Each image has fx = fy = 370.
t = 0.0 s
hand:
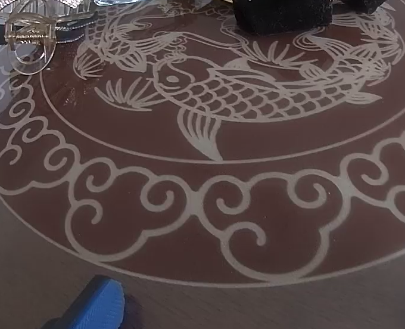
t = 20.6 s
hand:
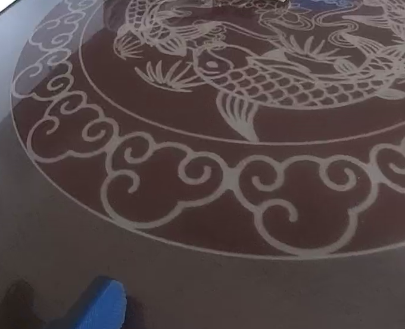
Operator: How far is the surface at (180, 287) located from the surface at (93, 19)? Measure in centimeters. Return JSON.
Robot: {"result_cm": 21.1}
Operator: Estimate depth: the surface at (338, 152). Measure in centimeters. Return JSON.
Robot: {"result_cm": 14.4}
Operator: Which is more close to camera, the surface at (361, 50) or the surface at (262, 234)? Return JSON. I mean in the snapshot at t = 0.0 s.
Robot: {"result": "surface at (262, 234)"}
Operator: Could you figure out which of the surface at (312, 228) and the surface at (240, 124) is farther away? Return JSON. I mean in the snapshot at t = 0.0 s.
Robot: {"result": "surface at (240, 124)"}
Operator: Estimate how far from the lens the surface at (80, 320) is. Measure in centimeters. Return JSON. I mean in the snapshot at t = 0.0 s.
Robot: {"result_cm": 8.9}
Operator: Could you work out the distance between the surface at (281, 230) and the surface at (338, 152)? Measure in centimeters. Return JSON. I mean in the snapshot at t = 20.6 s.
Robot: {"result_cm": 4.4}
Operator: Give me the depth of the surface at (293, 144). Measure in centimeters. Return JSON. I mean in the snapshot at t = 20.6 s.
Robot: {"result_cm": 15.0}
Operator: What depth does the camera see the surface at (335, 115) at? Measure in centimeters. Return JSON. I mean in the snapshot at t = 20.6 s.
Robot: {"result_cm": 15.7}
